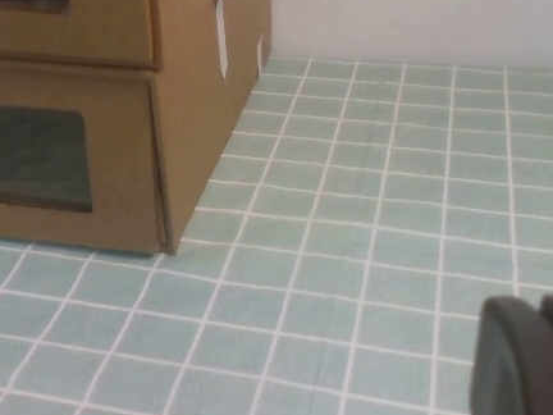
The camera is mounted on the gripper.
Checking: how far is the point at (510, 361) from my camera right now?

10.2 cm

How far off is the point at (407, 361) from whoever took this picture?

47.2 cm

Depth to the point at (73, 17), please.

45.6 cm

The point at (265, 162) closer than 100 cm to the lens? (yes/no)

Yes

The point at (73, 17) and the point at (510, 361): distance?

40.8 cm

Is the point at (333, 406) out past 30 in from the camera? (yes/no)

No

